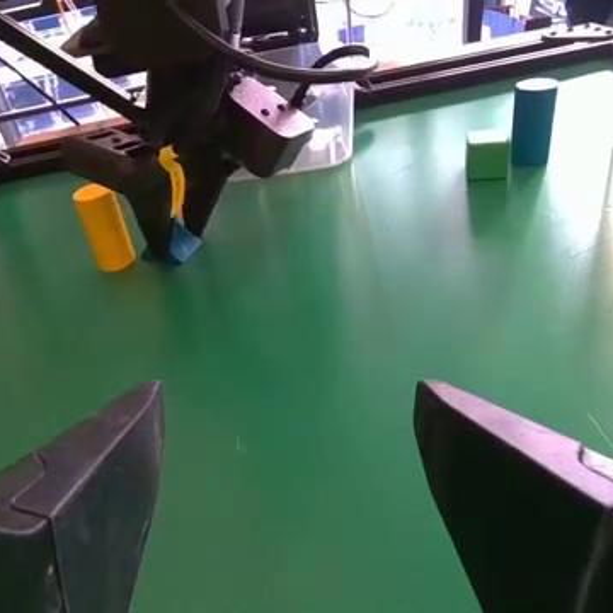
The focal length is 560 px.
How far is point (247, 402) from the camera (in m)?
0.295
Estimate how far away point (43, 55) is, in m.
0.582
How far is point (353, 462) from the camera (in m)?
0.252
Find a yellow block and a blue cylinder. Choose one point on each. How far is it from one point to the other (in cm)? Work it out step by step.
Yellow block: at (94, 210), depth ≈ 40.0 cm
Blue cylinder: at (537, 91), depth ≈ 43.0 cm
Gap across the image ≈ 34.9 cm
Depth gap = 43.0 - 40.0 = 3.0 cm
Distance = sqrt(gap across the image^2 + depth gap^2) = sqrt(34.9^2 + 3.0^2) = 35.0 cm
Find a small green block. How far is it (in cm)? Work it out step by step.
Location: (489, 142)
Opposite edges: (487, 130), (487, 177)
Size in pixels = 177 - 130 = 47 px
Physical size ≈ 3.8 cm
Distance from the camera = focal length * physical size / size in pixels = 560 * 3.8 / 47 = 45.3 cm
